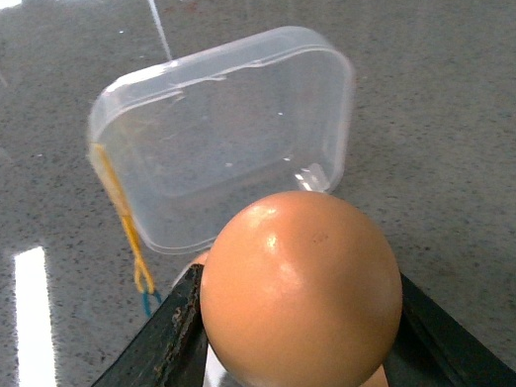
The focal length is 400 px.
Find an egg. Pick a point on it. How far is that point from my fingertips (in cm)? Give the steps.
Where the fingertips would meet: at (280, 276), depth ~ 10.0 cm
Egg: at (302, 294), depth ~ 6.8 cm
Ahead = object depth - fingertip depth = 6.8 - 10.0 = -3.2 cm
Right of the fingertips ~ 0.1 cm
Down from the fingertips ~ -0.4 cm
Distance = sqrt(ahead**2 + right**2 + down**2) = sqrt((-3.2)**2 + 0.1**2 + (-0.4)**2) = 3.2 cm
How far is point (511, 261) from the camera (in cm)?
21.4
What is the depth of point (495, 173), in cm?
25.6
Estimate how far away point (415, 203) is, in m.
0.248
